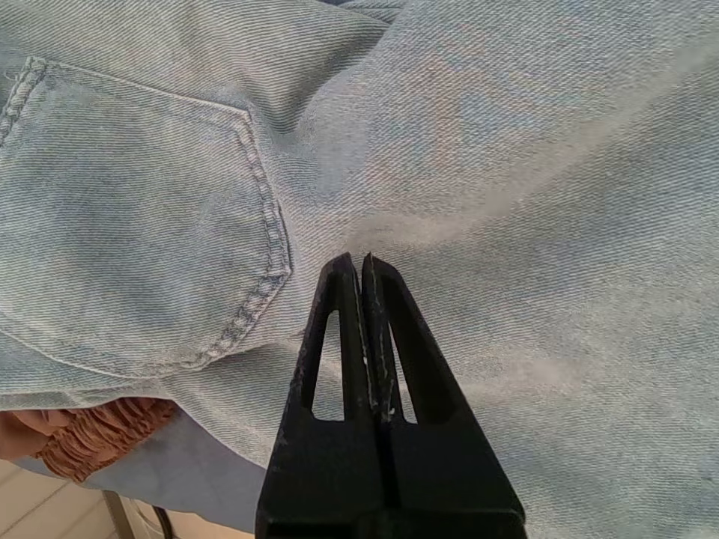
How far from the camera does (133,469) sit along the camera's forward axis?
369 millimetres

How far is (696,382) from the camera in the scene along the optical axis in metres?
0.18

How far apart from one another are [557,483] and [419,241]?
0.12 metres

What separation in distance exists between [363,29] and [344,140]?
3.9 cm

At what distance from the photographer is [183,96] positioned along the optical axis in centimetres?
18.7

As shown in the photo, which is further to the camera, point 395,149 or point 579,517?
point 579,517

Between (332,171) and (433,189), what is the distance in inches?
1.36

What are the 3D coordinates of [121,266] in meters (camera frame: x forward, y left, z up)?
(0.184, 0.094, 0.001)

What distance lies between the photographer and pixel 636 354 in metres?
0.18

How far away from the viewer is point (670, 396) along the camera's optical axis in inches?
7.31

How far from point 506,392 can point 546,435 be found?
26 millimetres

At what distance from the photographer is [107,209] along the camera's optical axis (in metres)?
0.19

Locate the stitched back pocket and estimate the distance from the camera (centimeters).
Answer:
(126, 225), 18.7 centimeters

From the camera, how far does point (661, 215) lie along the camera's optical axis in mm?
157

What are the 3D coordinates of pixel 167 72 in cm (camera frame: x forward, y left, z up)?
(18.1, 7.5, 7.7)

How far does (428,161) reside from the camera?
0.481ft
